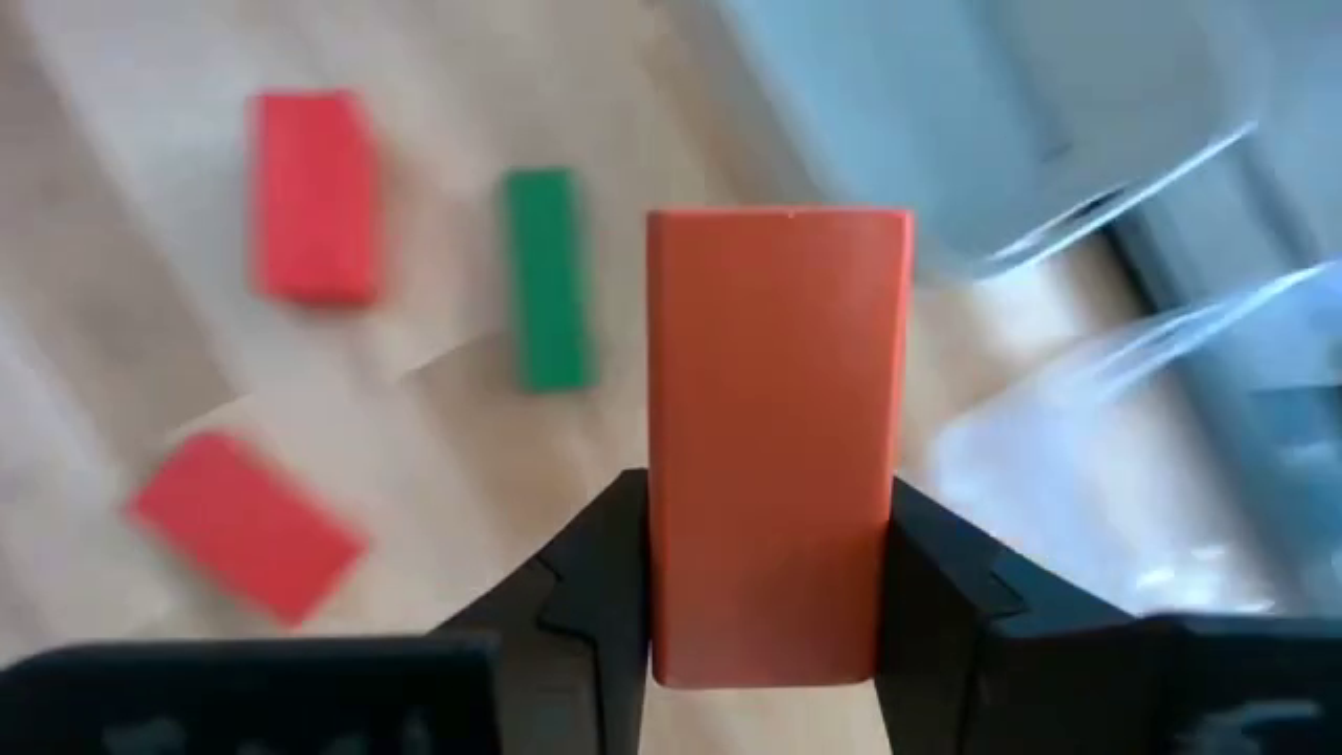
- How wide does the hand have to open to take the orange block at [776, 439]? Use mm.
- Maybe 28 mm.
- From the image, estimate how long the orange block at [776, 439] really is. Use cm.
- 5.8 cm.
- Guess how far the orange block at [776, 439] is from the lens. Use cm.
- Around 7.7 cm.
